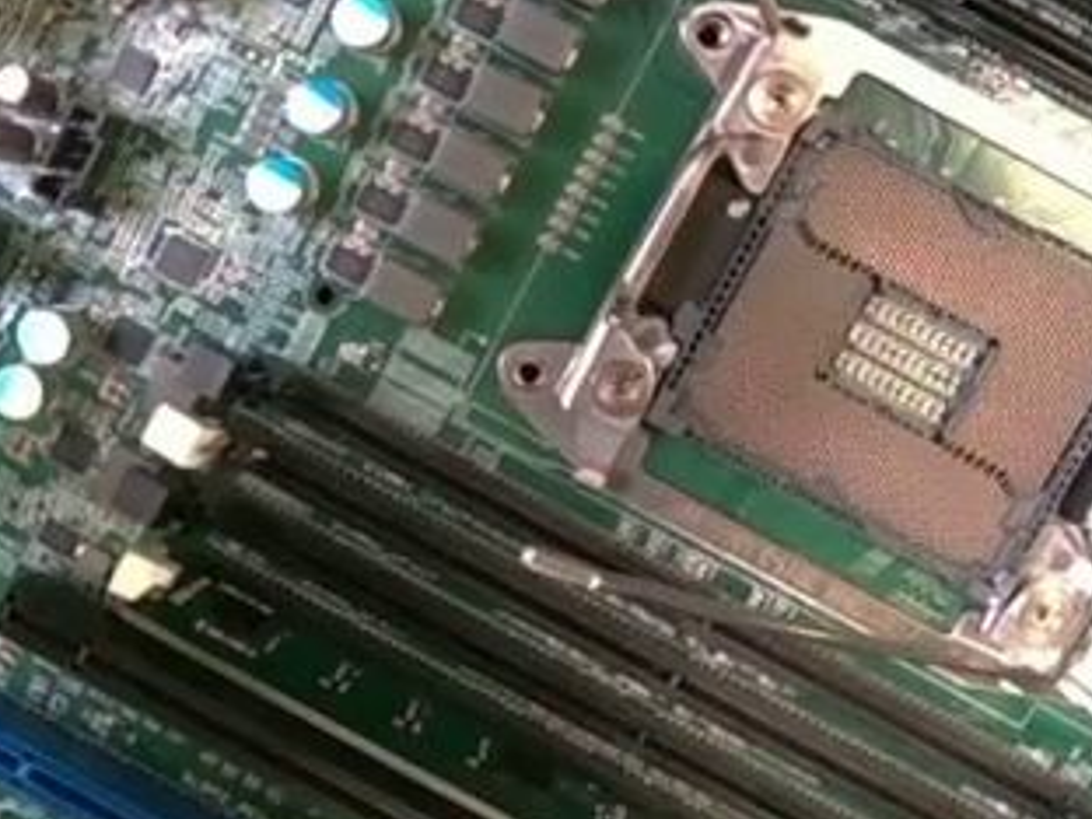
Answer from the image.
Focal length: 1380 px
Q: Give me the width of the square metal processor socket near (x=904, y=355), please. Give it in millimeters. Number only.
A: 59
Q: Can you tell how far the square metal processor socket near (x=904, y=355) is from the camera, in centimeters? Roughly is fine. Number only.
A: 20
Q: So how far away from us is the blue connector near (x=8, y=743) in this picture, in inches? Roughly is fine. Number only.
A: 8
